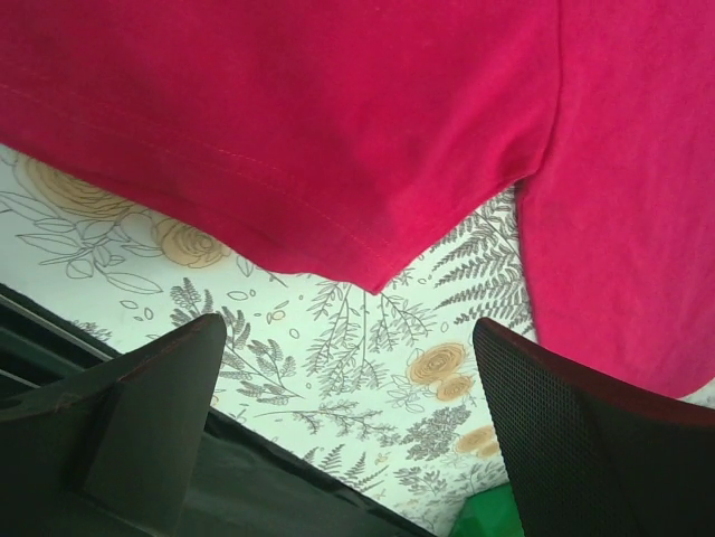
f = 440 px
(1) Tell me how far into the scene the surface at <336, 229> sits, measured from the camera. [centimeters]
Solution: 17.1 centimeters
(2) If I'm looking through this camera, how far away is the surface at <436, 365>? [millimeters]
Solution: 276 millimeters
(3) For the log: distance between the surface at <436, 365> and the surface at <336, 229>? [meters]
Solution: 0.142 meters
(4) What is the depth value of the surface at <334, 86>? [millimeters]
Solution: 134 millimeters
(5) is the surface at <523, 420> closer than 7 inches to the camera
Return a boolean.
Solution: true
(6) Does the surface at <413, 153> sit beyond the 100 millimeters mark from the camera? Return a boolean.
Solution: true
